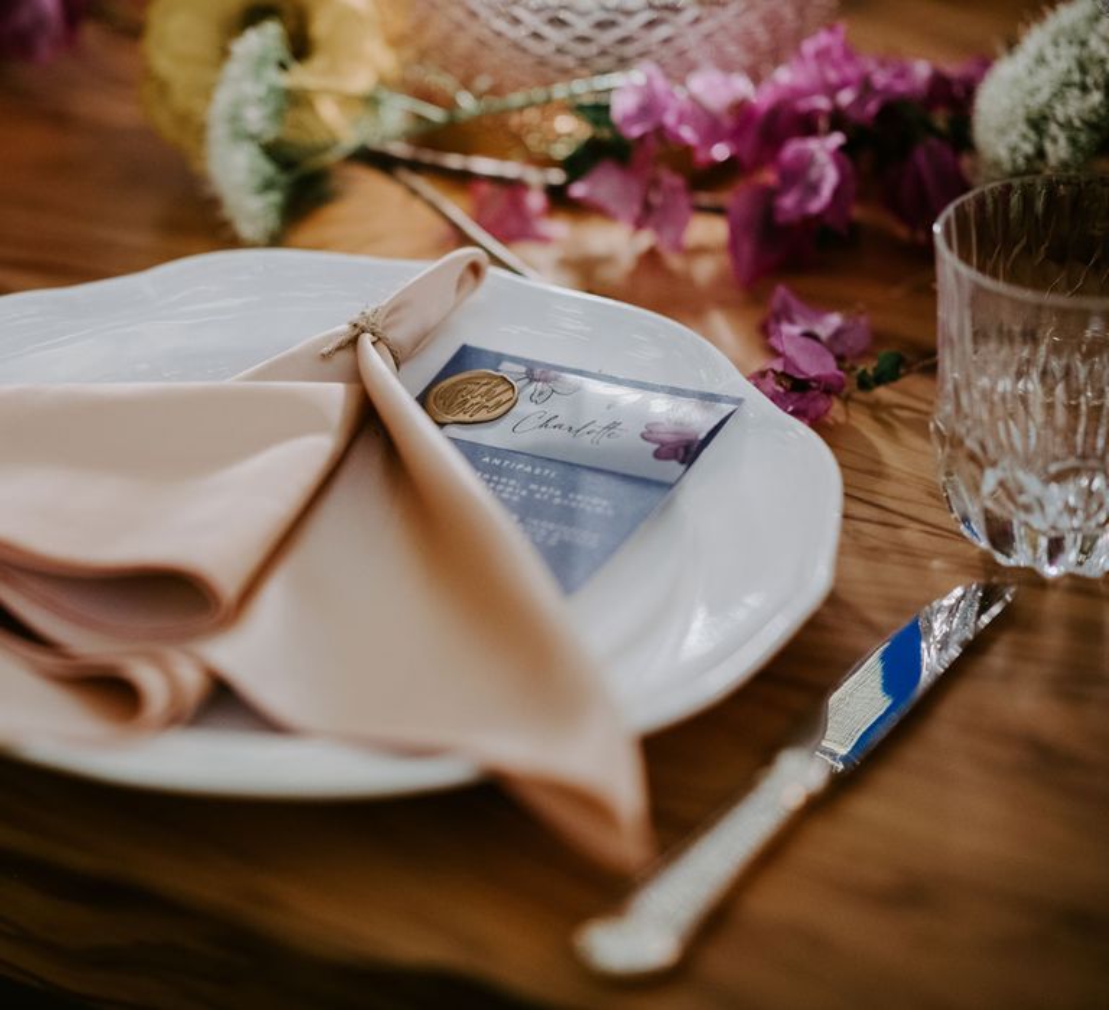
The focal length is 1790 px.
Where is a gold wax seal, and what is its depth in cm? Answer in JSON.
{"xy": [471, 397], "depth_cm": 59.5}
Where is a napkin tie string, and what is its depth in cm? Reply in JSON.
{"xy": [367, 328], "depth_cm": 59.2}
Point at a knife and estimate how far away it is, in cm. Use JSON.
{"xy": [786, 787], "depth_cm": 49.0}
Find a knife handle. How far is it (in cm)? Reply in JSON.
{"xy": [698, 875], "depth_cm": 46.9}
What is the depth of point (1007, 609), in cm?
56.0
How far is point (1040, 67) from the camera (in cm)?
69.2
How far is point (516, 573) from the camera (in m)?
0.486
